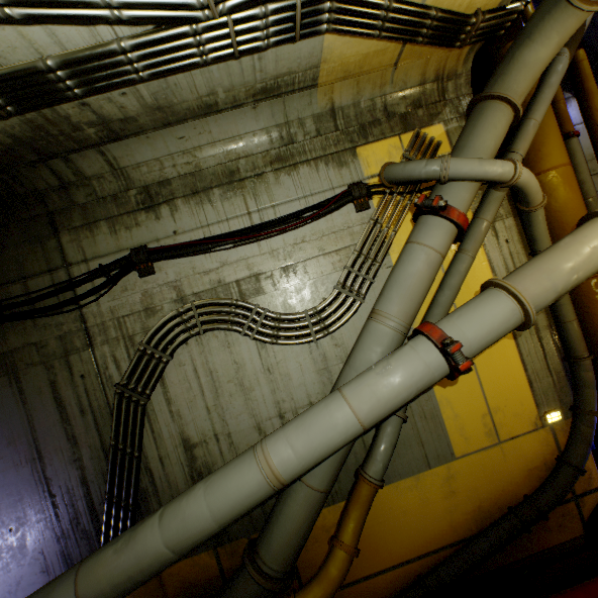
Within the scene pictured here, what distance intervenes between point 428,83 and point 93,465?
6.76m

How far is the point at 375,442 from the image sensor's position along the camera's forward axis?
3.75 m

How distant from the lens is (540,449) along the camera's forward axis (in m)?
4.42

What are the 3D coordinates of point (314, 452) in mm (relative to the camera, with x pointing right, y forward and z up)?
(154, 3106, -1468)

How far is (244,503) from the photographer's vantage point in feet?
10.1

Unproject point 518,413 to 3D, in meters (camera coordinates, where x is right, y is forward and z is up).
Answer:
(3.05, 4.43, -1.59)

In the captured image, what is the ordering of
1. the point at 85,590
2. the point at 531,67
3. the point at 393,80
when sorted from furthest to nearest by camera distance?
the point at 393,80 → the point at 531,67 → the point at 85,590

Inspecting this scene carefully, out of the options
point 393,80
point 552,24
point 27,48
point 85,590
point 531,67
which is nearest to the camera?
point 27,48

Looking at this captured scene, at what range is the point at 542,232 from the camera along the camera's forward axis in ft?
13.8

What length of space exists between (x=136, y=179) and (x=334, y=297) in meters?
3.05

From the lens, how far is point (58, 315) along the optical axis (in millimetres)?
4246

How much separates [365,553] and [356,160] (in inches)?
209

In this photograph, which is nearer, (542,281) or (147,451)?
(542,281)

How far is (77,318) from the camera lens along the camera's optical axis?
4252 mm

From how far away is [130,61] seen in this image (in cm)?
279

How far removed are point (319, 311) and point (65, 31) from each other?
3.53m

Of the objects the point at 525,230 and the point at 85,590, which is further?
the point at 525,230

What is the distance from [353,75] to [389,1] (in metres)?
1.05

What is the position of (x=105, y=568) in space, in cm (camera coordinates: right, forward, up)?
(-178, 304, -248)

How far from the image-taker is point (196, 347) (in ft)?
14.1

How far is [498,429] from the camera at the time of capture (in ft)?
14.5

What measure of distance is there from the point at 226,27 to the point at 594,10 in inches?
143

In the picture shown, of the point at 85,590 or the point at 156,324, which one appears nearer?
the point at 85,590
